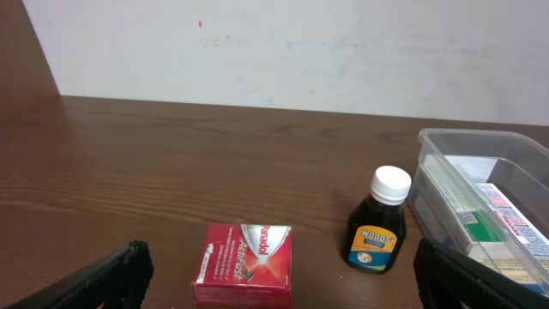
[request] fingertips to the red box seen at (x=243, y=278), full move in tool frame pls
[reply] 28 mm left, 127 mm down, 97 mm forward
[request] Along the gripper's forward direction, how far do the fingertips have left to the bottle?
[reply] Approx. 123 mm
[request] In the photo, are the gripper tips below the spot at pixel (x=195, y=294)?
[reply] No
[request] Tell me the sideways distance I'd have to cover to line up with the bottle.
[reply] 89 mm right
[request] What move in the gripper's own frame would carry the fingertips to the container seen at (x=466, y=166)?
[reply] 243 mm right, 96 mm down, 242 mm forward
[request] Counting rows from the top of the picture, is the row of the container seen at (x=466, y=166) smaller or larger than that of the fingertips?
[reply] Smaller
